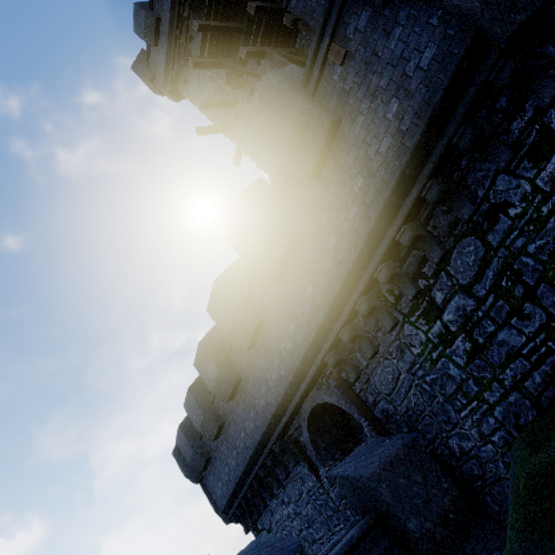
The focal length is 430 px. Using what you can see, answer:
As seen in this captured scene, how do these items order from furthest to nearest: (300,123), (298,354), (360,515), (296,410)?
(296,410)
(298,354)
(360,515)
(300,123)

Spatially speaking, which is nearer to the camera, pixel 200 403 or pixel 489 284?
pixel 489 284

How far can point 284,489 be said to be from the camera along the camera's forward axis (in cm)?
1502

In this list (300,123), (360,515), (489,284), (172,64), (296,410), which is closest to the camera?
(489,284)

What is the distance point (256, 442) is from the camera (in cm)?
1431

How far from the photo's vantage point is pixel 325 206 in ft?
28.0

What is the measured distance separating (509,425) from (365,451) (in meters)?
2.84

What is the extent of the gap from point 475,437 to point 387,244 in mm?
4000

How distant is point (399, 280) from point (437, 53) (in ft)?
13.2

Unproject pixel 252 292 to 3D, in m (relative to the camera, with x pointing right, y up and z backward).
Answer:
(-0.67, -0.35, -11.73)

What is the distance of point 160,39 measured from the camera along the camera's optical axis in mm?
19817

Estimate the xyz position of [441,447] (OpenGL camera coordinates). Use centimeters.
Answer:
(336, -343, -893)

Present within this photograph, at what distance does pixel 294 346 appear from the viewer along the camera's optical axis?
36.0ft

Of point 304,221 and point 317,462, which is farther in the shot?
point 317,462

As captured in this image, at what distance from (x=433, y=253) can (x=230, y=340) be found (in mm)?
6931

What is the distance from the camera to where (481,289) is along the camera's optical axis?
7050mm

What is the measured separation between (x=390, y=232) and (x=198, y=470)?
15.1m

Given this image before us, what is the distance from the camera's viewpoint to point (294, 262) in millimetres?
9893

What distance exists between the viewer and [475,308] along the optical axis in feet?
23.8

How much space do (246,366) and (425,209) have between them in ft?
26.0

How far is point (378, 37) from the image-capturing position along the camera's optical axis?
639 cm

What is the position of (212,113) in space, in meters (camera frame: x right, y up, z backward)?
(-3.01, 7.66, -19.30)

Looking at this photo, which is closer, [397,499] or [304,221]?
[397,499]
